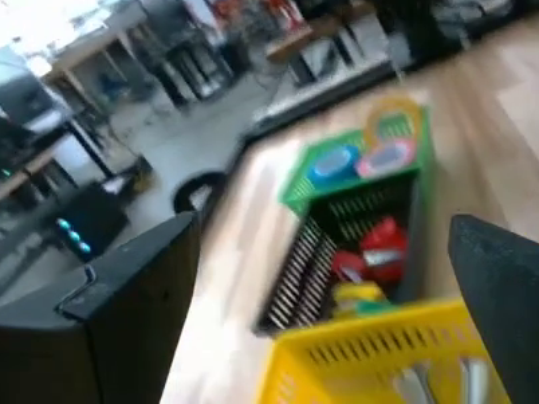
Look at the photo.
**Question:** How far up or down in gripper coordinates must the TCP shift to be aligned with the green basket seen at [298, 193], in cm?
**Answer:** down by 13 cm

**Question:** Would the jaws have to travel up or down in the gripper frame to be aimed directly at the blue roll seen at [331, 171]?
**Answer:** down

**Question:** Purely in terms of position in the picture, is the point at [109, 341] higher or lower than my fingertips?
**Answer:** lower

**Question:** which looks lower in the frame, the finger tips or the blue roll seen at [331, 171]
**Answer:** the finger tips

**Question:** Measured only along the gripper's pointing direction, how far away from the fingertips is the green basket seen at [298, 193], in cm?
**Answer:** roughly 32 cm

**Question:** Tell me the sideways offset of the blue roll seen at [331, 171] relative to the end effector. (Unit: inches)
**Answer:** right by 1 in

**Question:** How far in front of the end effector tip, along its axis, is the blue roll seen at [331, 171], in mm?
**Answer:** roughly 319 mm

